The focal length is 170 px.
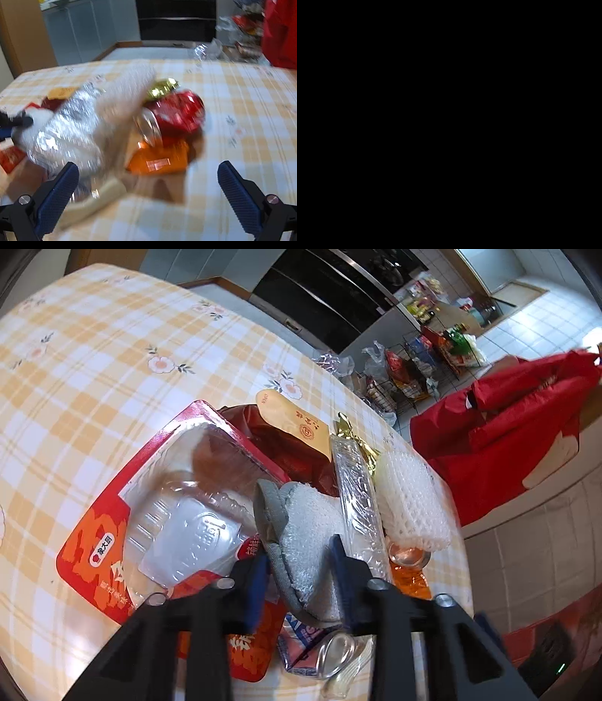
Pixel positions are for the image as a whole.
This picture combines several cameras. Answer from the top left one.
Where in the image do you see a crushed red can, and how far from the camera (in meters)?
[176, 112], 0.232 meters

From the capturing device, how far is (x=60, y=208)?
7.9 cm

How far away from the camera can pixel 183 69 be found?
1.426 ft

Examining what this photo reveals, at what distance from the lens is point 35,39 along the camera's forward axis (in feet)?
2.89

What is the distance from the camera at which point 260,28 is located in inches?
36.46

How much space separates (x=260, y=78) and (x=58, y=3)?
1.45 m

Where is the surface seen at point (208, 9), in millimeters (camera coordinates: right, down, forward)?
(623, -1152, 1455)

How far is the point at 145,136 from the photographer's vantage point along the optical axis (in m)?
0.24

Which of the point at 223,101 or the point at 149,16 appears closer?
the point at 223,101

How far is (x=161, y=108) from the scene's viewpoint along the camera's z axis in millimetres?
236

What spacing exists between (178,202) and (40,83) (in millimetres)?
559

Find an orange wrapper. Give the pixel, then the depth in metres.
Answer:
[159,160], 0.211 metres

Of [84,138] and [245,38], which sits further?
[245,38]

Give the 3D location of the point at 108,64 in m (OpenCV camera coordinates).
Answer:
(-0.125, -0.173, 0.514)

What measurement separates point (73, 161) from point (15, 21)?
108.4cm

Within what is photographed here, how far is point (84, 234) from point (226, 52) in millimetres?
1425

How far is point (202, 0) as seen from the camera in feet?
4.60

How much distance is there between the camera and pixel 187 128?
22.2cm

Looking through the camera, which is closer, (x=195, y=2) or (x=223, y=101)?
(x=223, y=101)
